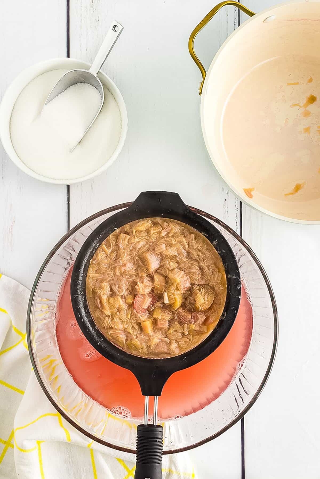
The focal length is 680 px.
Judging by the image, how wide do you think the granulated sugar at pixel x=64, y=128 is (cm)? Leave out the unit. 11.7
10 centimeters wide hole, the clear glass bowl rim at pixel x=274, y=311 pass or not
Yes or no? No
Let's figure out how wide the pink strained juice is. Measure in cm. Leave out the unit. 17.8
the metal measuring scoop how wide
Measure in cm. Leave out the unit. 4.3
What's the depth of the metal measuring scoop in this frame (cm)? Leave out the unit. 71.7
